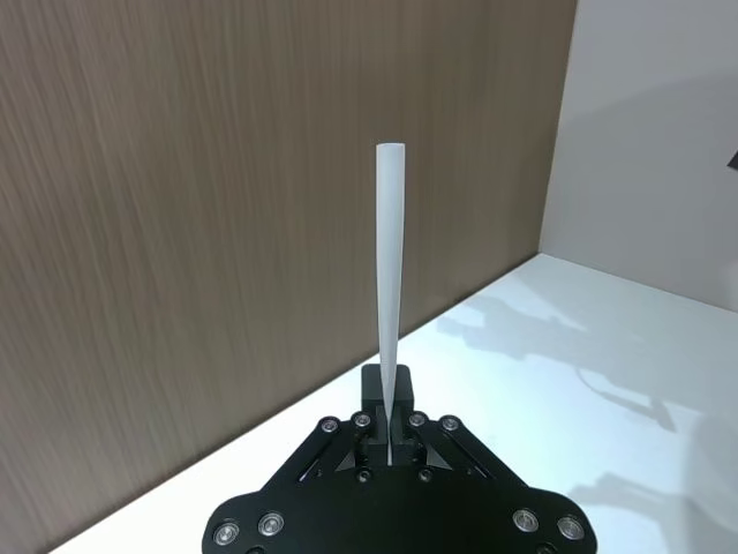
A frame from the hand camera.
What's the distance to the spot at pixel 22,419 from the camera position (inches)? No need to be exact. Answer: Maybe 11 in.
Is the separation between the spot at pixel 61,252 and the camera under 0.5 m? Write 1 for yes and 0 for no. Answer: 1
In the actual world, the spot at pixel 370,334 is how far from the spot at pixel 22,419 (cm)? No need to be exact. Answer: Looks like 30 cm.
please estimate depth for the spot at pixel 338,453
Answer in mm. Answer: The camera is 132 mm from the spot at pixel 338,453.
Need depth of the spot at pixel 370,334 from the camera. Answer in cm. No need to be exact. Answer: Approximately 48 cm.
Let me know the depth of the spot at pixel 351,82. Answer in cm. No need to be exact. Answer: 35 cm, roughly.
